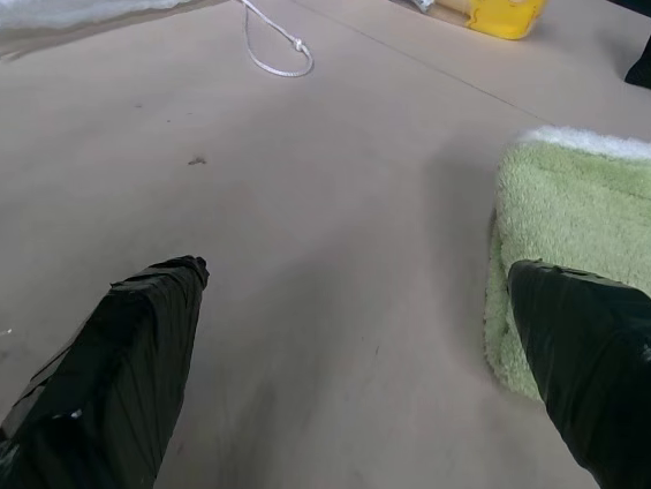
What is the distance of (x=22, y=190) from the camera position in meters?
0.18

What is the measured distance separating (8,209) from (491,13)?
1.352ft

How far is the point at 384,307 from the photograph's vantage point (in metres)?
0.18

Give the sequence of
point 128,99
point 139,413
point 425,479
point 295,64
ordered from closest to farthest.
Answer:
point 139,413 < point 425,479 < point 128,99 < point 295,64

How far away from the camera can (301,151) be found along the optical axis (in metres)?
0.24

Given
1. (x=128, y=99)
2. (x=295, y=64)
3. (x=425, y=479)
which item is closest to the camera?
(x=425, y=479)

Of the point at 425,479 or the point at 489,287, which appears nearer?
the point at 425,479

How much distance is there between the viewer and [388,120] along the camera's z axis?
28.0cm

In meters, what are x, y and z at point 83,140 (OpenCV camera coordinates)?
(-0.113, -0.049, 0.208)

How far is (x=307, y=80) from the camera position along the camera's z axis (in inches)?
11.46

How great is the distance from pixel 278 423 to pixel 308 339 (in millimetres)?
32

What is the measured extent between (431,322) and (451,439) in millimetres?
46

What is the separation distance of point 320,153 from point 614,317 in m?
0.19

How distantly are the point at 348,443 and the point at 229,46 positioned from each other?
0.844 ft

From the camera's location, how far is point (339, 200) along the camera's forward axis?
22.0 centimetres

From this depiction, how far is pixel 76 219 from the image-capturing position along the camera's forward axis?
0.578 feet

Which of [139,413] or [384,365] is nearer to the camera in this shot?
[139,413]

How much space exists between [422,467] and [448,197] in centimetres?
14.0

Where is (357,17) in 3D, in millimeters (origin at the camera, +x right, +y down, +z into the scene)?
(27, -190, 379)

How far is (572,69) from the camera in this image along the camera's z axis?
16.08 inches

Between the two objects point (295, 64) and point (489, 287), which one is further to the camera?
point (295, 64)

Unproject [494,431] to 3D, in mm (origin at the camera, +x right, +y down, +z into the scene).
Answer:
(56, 62, 153)

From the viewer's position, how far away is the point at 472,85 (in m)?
0.34
